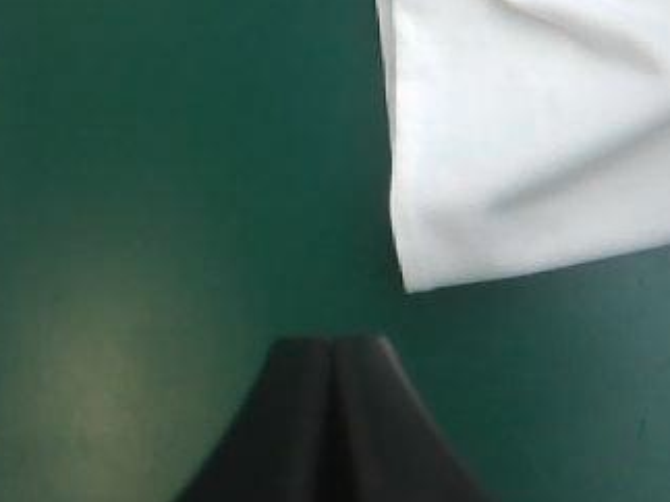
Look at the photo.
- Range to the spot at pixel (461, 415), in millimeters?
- roughly 329 mm
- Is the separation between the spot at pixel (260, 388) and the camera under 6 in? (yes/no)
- yes
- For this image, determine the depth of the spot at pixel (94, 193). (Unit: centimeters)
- roughly 34.8 cm
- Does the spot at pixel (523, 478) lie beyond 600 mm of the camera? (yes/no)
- no
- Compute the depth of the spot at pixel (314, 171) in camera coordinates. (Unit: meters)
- roughly 0.335 m
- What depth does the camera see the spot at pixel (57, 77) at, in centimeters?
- roughly 34.9 cm
